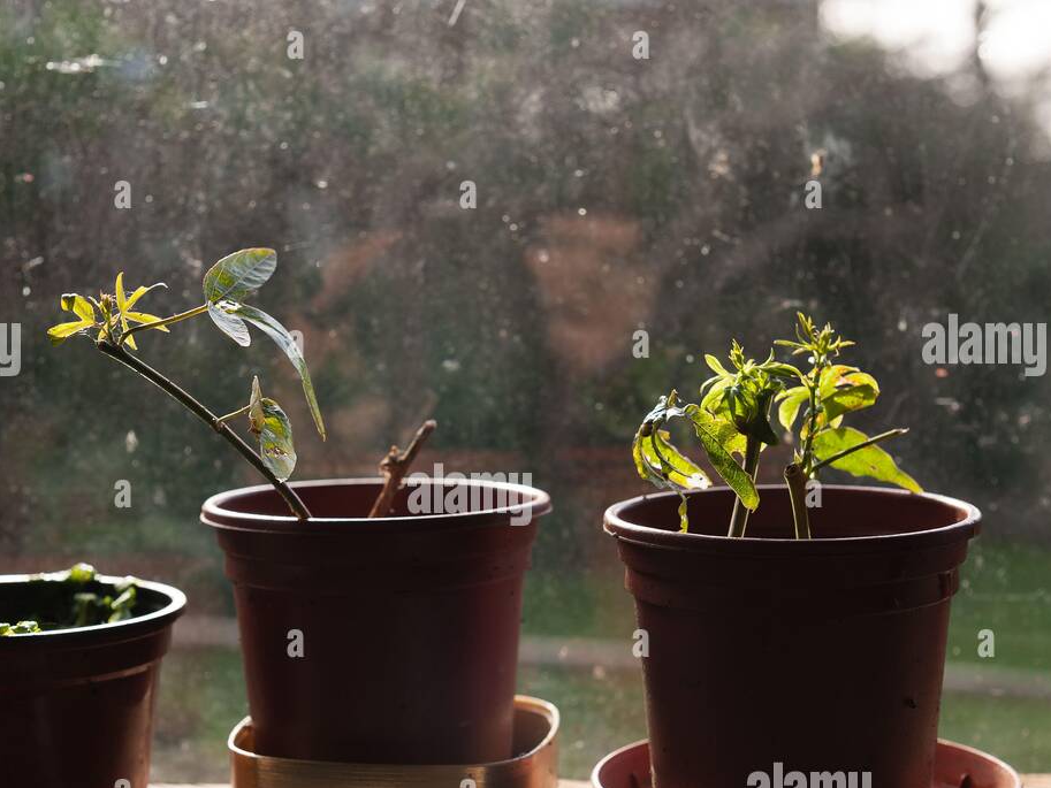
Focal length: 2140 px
Q1. Measure longest side of the green leaf at column 290, row 353. Report lengths in centimetres. Round it. Reply in plain English.
A1. 5 cm end to end.

Q2. Measure the width of the small green sprout at column 752, row 427 from the image. Report lengths in centimetres. Round it. Reply in plain English.
A2. Around 8 cm, I'd say.

Q3. How far is it from the green leaf at column 290, row 353 over to the small green sprout at column 752, row 427? Report lengths in centimetres. Round it. Reply in plain English.
A3. Around 14 cm.

